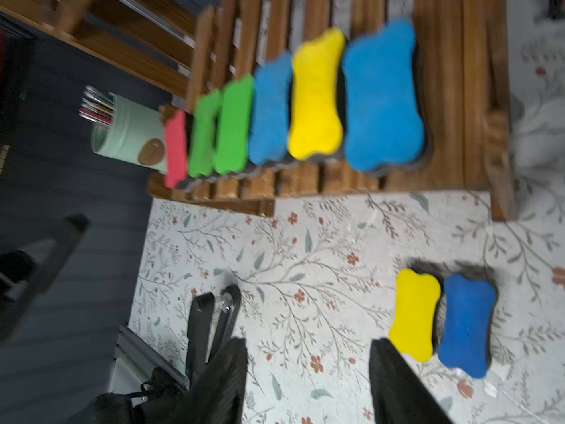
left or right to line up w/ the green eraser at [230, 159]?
left
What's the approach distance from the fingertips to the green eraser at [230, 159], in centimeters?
13.1 cm
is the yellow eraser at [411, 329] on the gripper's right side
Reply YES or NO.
YES
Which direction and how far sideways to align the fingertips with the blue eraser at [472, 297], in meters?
0.131 m to the right
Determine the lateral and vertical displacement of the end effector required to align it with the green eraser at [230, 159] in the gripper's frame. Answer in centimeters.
6.2 cm to the left, then 2.2 cm up
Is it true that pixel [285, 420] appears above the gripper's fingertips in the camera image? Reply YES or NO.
NO
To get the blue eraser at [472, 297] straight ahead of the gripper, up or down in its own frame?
down
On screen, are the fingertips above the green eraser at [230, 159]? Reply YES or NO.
NO
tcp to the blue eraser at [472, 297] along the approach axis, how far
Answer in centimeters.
10.1 cm
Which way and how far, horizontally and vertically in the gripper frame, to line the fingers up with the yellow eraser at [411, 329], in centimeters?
9.1 cm to the right, then 12.0 cm down
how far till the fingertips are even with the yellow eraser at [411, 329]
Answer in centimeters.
10.7 cm
